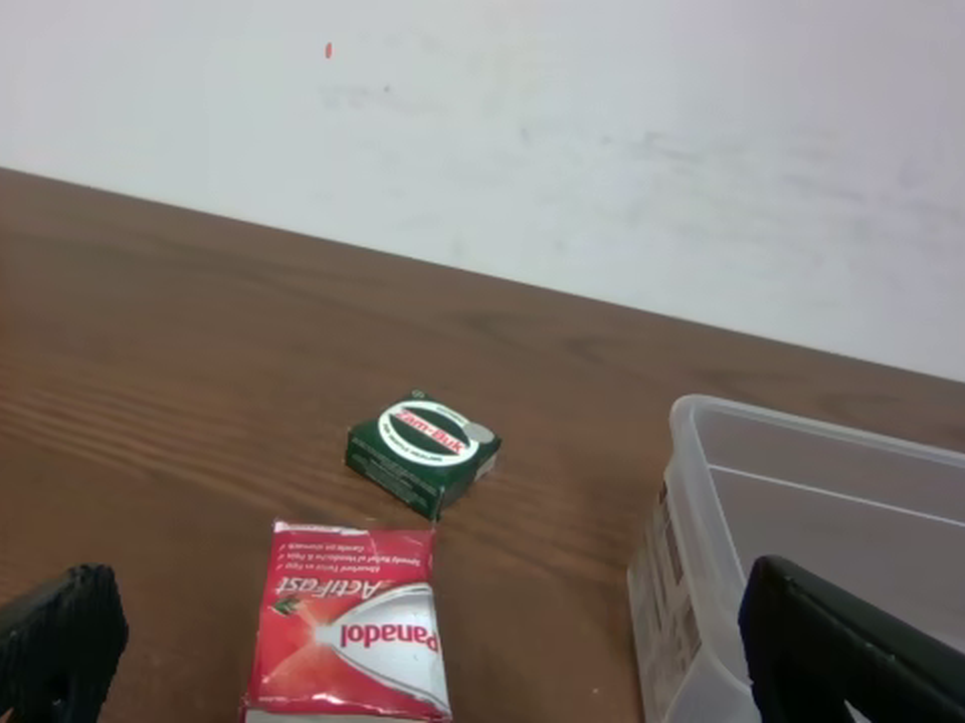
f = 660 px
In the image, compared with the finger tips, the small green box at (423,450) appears higher.
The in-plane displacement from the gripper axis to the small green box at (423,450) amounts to 0.3cm right and 12.0cm down.
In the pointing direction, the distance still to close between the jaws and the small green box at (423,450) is 21.7cm.
